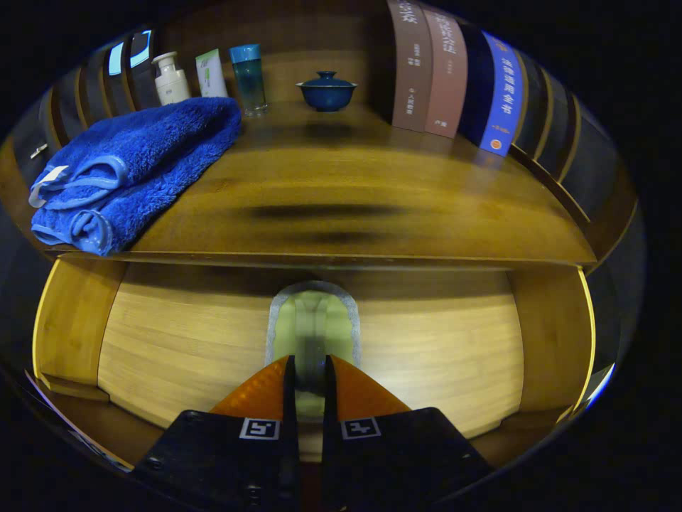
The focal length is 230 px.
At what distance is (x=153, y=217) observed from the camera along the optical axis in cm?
10.6

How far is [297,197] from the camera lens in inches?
4.77

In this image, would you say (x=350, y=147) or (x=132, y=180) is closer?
(x=132, y=180)

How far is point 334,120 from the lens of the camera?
21.0 centimetres

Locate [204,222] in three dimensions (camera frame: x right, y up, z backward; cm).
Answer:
(-7.1, 2.1, -10.6)

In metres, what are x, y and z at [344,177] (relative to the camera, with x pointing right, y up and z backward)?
(0.003, 0.055, -0.135)

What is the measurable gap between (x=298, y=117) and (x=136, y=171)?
194 millimetres

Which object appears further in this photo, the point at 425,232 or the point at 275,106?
the point at 275,106

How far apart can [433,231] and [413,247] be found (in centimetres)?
1.9

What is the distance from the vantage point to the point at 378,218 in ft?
0.373

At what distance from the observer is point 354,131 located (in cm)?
19.0

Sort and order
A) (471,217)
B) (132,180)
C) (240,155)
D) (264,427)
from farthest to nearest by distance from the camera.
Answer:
(240,155), (471,217), (132,180), (264,427)

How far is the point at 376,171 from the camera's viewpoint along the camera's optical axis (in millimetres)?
143

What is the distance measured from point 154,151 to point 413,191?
154mm

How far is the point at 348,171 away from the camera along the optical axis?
14.1cm

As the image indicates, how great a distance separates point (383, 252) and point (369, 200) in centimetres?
4.0

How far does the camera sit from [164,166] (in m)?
0.101

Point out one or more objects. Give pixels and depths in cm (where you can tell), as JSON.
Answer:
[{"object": "bench", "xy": [349, 206], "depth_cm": 11.8}, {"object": "handle", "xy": [313, 334]}, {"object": "drawer", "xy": [192, 348]}]
